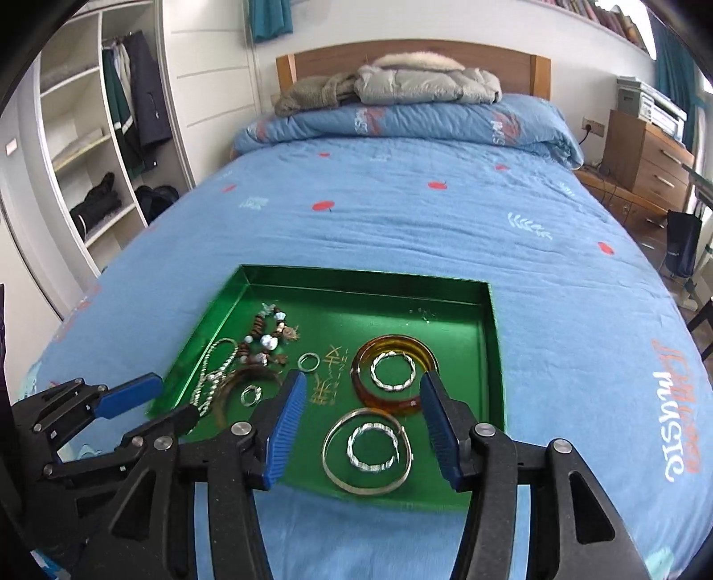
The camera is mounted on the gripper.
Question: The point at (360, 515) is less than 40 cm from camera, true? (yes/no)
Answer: Yes

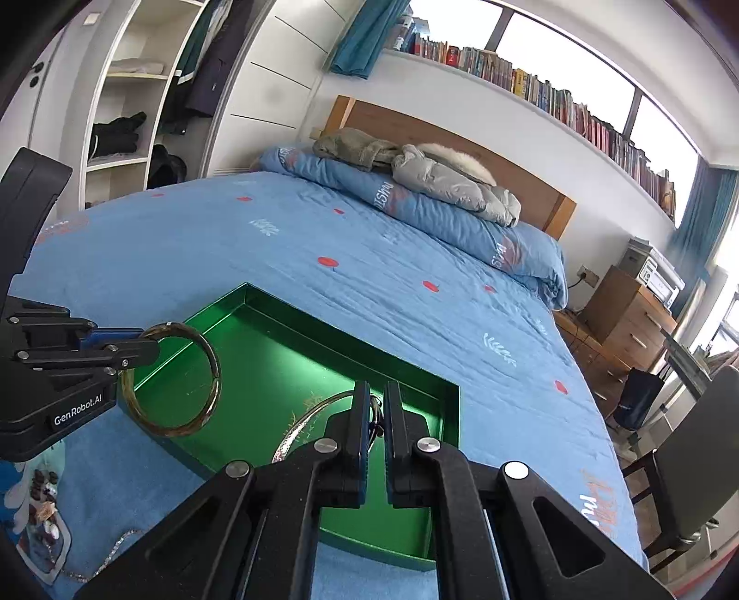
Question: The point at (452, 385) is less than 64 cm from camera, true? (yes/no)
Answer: Yes

